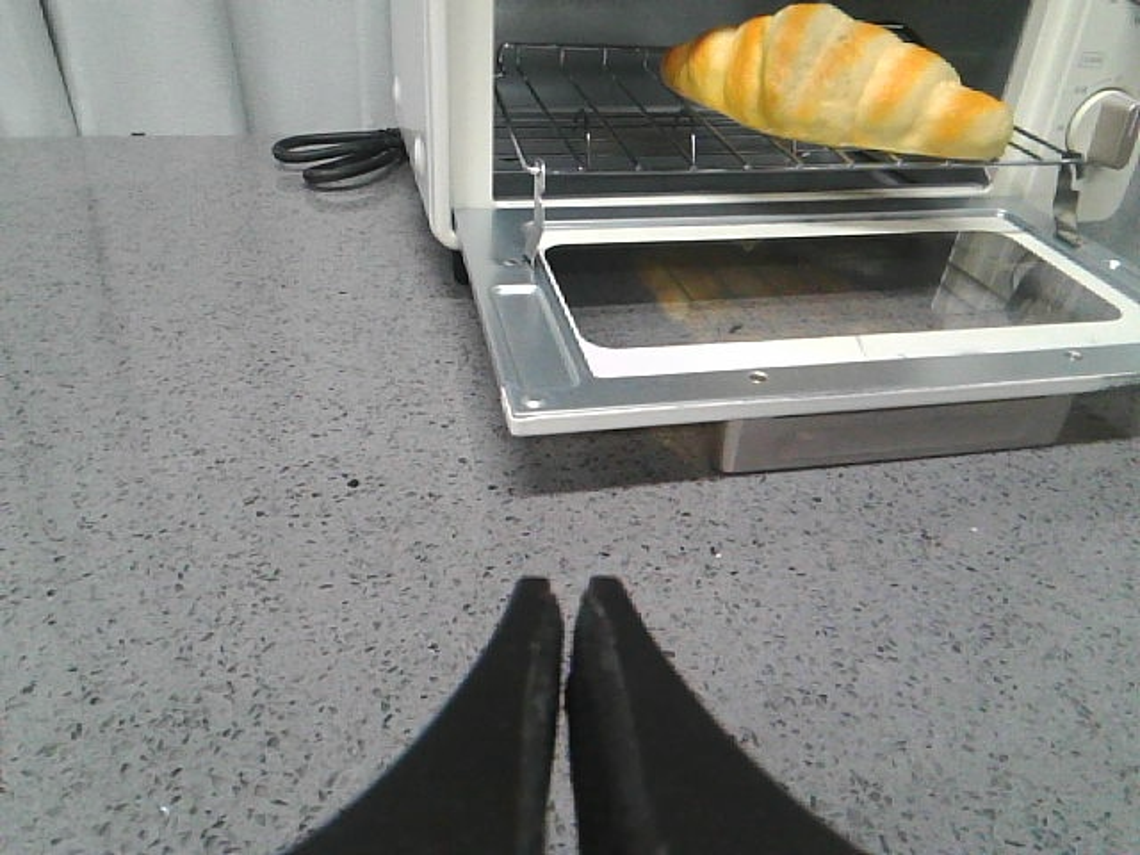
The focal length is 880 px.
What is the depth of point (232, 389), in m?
0.335
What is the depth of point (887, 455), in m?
0.312
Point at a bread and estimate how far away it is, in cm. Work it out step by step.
Location: (806, 72)
Edges: (680, 46), (1007, 109)
Size in pixels = √((1007 - 680)² + (109 - 46)²) = 333 px
Actual size ≈ 14.5 cm
Depth = focal length × actual size / size in pixels = 880 × 14.5 / 333 = 38.3 cm
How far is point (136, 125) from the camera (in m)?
0.596
